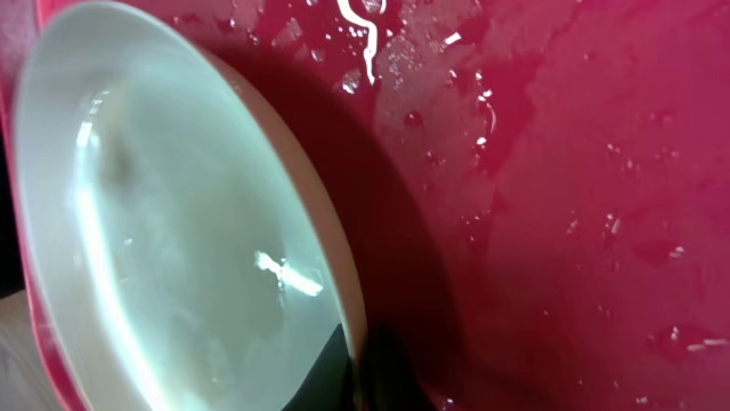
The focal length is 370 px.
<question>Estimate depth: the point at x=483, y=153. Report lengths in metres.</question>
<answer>The depth is 0.074 metres.</answer>
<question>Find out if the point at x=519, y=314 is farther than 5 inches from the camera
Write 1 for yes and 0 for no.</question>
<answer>0</answer>
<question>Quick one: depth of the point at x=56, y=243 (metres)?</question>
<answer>About 0.163 metres.</answer>
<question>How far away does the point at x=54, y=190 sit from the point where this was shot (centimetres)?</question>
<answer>Around 15.9 centimetres.</answer>
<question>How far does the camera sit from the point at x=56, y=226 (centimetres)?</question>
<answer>Around 16.2 centimetres.</answer>
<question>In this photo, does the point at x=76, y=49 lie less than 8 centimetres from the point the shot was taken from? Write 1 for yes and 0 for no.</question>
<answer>0</answer>
